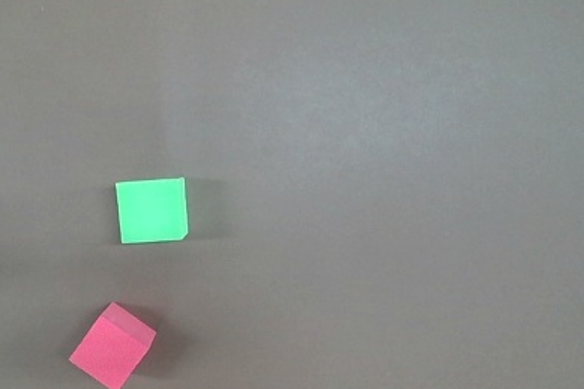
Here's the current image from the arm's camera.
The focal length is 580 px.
Which side of the image should the green cube at [152, 206] move toward to become horizontally centred?
A. right B. left
A
If the gripper fingers can only open to 14 cm, is the green cube at [152, 206] narrow enough to fit between them?
A. Yes B. No
A
